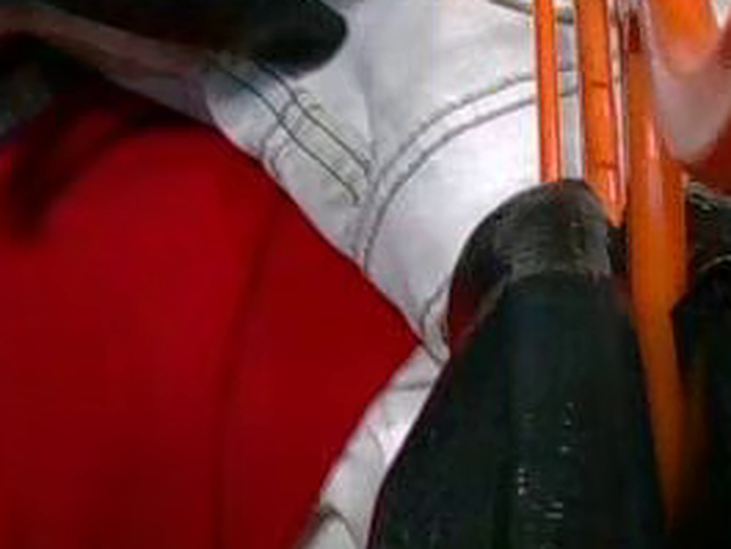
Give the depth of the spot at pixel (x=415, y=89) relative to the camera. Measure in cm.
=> 23.9 cm.
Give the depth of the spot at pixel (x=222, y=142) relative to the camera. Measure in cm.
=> 28.8 cm.
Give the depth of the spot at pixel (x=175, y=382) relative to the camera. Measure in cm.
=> 25.8 cm.
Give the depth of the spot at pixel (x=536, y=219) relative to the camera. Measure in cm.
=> 8.5 cm.
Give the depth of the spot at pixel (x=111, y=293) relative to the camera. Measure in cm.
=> 26.6 cm.
